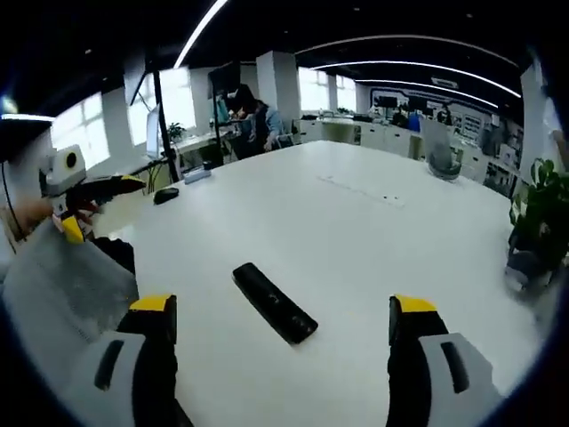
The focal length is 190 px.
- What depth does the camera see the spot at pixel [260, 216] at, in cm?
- Maybe 42.8 cm.
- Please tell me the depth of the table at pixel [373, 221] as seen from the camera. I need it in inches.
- Looks like 14.5 in.
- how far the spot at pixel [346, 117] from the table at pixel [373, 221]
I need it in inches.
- approx 153.8 in
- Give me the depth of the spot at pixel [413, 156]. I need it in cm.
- Around 204.5 cm.
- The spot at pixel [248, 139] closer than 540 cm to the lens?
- yes
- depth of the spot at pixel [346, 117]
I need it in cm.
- I'd say 348.7 cm.
